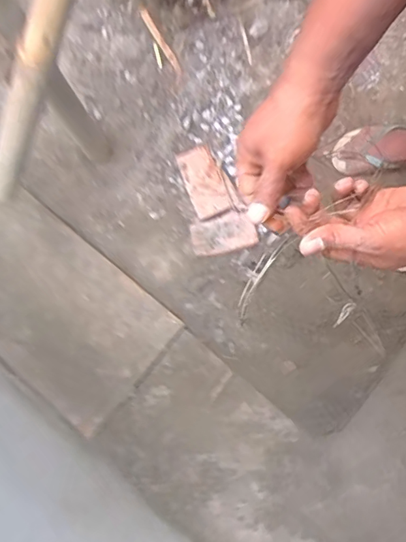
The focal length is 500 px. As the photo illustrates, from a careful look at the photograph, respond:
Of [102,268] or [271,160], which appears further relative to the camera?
[102,268]

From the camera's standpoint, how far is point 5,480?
2.658ft

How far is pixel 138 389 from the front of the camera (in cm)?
106.7

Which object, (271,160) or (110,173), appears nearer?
(271,160)

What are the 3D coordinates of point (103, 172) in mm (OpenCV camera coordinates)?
(-231, -229, 1153)

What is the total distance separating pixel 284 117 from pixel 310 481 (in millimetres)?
831

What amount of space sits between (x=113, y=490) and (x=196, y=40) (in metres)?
1.005

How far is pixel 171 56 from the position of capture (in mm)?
1185

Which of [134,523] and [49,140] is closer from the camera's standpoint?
[134,523]

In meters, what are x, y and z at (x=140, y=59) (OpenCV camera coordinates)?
(-0.153, -0.520, 1.194)

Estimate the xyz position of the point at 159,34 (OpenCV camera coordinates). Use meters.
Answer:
(-0.107, -0.581, 1.186)

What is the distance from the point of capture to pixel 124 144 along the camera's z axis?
1178 mm

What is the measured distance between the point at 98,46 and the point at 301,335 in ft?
2.737

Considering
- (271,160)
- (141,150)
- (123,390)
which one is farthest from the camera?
(141,150)

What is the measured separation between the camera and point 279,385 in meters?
1.058

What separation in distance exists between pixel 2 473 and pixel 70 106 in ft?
2.250

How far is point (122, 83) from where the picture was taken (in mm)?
1193

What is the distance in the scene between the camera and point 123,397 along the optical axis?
1063 mm

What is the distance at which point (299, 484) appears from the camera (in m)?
1.019

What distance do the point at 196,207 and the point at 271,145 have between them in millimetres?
703

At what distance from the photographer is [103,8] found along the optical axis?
1186 millimetres

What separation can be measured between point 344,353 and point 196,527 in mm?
457

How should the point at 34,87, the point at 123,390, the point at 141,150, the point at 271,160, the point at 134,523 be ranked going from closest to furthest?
the point at 271,160, the point at 34,87, the point at 134,523, the point at 123,390, the point at 141,150
